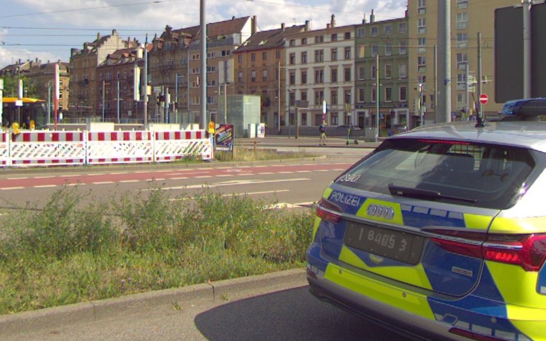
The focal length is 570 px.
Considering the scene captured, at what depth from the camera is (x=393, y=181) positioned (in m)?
3.69

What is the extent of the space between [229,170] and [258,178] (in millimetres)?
1760

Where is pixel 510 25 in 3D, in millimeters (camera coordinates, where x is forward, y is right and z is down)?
(10010, 3977, -2375)

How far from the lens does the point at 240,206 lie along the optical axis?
732 cm

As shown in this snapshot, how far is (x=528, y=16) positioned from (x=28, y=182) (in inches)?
397

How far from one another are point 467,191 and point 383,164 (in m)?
0.54

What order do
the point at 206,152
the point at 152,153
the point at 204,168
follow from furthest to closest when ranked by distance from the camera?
1. the point at 206,152
2. the point at 152,153
3. the point at 204,168

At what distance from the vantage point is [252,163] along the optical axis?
17.4 meters

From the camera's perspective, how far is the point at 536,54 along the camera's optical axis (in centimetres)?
973

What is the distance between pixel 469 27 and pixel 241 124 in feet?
133

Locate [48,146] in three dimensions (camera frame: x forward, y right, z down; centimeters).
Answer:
(2218, -905, -92)

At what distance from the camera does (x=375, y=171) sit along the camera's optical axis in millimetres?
3910

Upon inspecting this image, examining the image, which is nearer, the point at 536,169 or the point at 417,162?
the point at 536,169

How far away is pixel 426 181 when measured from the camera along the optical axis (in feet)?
12.2

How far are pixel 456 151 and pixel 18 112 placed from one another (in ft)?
124

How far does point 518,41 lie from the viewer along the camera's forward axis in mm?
9869

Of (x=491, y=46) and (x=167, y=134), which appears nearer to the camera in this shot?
(x=491, y=46)

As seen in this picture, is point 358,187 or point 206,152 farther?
point 206,152

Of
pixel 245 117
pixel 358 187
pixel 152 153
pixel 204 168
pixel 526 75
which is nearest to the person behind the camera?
pixel 358 187

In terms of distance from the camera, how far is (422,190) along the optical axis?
3.51 metres

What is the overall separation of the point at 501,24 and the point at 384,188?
7.73 metres

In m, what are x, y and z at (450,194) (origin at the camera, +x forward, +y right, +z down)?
(3.65, 1.06, 0.13)

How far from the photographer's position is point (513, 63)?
10.1 metres
